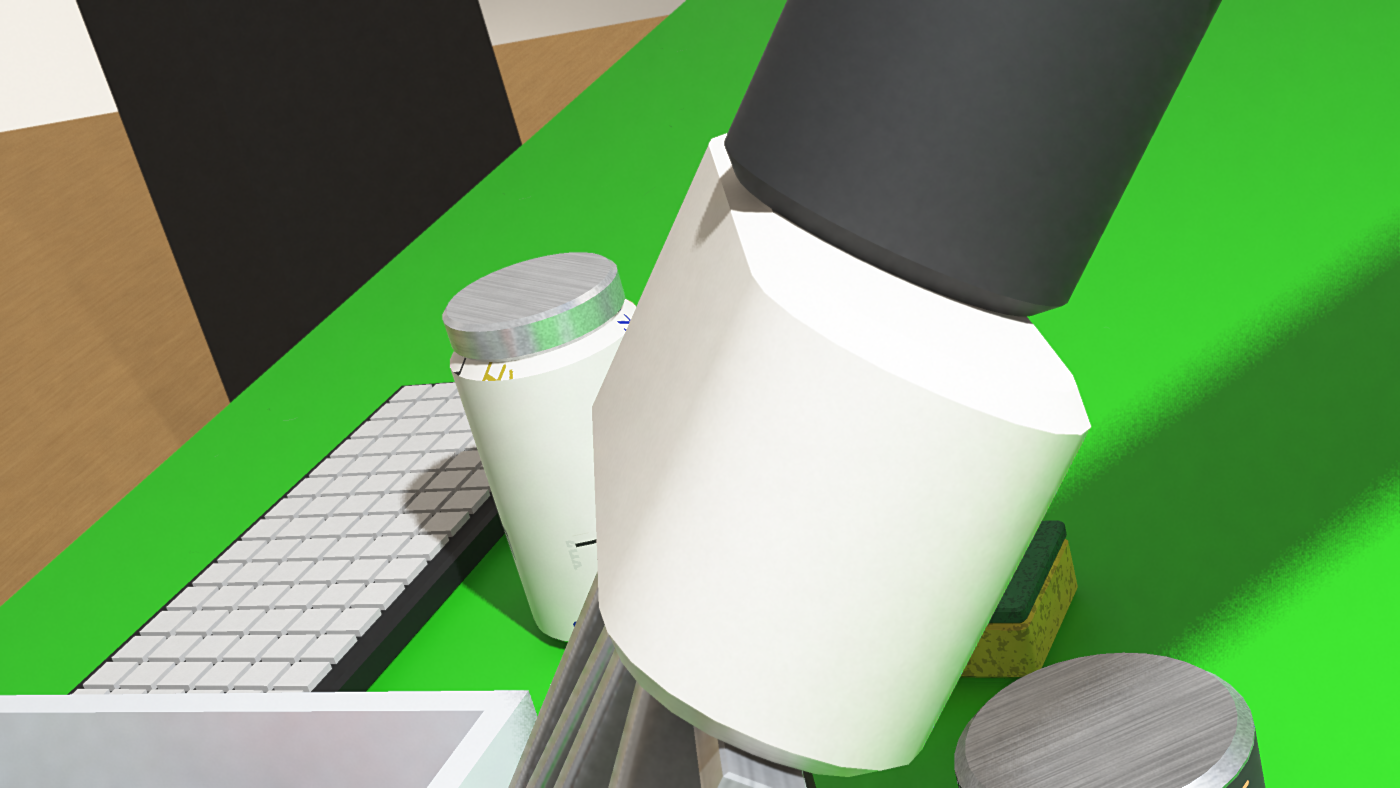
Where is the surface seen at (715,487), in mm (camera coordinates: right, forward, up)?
(2, 220, -10)

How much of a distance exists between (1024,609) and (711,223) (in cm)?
41.2

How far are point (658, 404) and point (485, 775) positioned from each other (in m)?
0.34

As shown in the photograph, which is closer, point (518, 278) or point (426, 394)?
point (518, 278)

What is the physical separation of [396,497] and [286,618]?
3.88 inches

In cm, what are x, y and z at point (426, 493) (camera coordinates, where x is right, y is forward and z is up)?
(-12.1, 88.4, -4.4)

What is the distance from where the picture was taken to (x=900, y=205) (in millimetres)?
236

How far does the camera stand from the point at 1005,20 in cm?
23.0

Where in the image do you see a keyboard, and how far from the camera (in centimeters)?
[328, 566], 84.2 centimeters

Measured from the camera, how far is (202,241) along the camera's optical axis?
2.26m

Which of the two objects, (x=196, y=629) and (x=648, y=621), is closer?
(x=648, y=621)

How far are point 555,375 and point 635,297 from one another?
394 mm

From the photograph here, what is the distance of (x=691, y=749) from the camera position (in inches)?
9.85

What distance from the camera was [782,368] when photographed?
8.47 inches

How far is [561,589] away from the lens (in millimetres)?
742

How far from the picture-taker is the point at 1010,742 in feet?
1.88

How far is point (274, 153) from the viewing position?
88.57 inches

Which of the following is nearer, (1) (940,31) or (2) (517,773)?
(1) (940,31)
